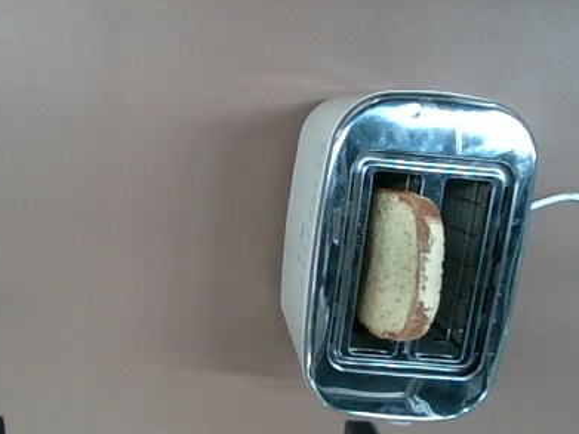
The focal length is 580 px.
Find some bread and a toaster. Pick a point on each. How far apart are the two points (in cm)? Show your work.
Bread: at (400, 280), depth ≈ 39.7 cm
Toaster: at (453, 148), depth ≈ 40.2 cm
Difference in the image plane ≈ 10.0 cm
Depth difference = 40.2 − 39.7 = 0.5 cm
Distance = √(difference in the image plane² + depth difference²) = √(10.0² + 0.5²) = 10.0 cm
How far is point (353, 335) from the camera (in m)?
0.443
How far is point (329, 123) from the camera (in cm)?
43.5
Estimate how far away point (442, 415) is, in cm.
44.3
